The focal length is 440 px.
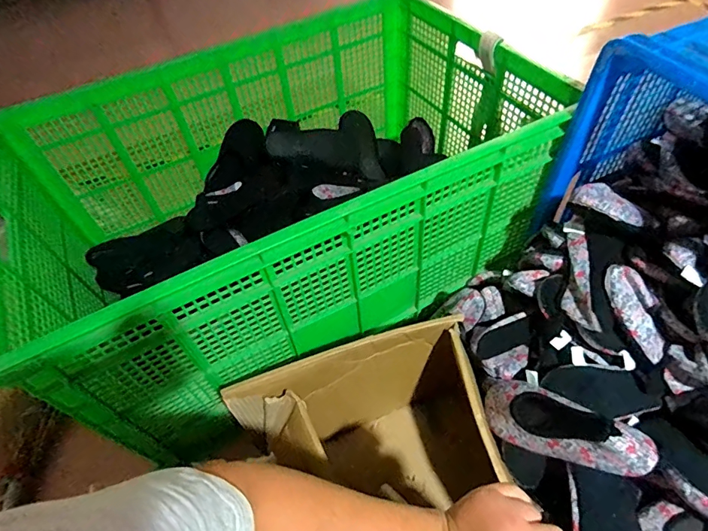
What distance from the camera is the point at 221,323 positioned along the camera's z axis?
68.6 cm

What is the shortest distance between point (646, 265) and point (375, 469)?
0.646m

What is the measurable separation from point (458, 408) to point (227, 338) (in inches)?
19.95

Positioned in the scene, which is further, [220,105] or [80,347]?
[220,105]

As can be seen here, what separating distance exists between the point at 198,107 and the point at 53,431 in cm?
81.9

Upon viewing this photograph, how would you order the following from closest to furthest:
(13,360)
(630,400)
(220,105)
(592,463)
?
(13,360) < (592,463) < (630,400) < (220,105)

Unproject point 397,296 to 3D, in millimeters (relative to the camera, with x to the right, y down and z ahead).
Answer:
(88, 64, 886)

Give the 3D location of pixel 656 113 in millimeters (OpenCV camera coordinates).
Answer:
(554, -277, 804)

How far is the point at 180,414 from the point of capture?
790 mm

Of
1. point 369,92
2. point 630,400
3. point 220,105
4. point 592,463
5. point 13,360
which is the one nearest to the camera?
point 13,360

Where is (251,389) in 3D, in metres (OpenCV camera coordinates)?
(-0.173, 0.209, 0.731)

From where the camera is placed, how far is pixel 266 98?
1.118 m

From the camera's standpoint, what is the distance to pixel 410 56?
3.995 ft

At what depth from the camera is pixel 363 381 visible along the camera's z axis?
2.783 feet

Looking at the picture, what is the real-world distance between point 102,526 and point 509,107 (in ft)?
3.424

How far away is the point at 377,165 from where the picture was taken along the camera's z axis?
46.33 inches

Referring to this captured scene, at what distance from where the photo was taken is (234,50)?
3.291 feet

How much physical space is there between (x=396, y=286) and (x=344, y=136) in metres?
0.512

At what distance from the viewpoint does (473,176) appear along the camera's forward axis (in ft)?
2.468

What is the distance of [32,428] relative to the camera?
0.965 metres

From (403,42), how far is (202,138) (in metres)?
0.598

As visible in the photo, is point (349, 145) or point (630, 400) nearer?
point (630, 400)
